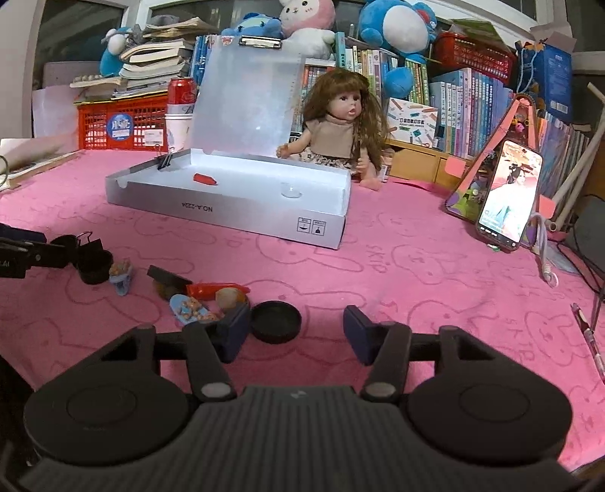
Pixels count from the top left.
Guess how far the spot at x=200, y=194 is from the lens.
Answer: Approximately 277 mm
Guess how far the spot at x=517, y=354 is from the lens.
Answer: Approximately 161 mm
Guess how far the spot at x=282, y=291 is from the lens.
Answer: Approximately 213 mm
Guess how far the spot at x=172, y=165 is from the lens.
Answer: Approximately 445 mm
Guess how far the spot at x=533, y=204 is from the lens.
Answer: Approximately 314 mm
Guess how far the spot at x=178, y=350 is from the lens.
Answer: Approximately 80 mm
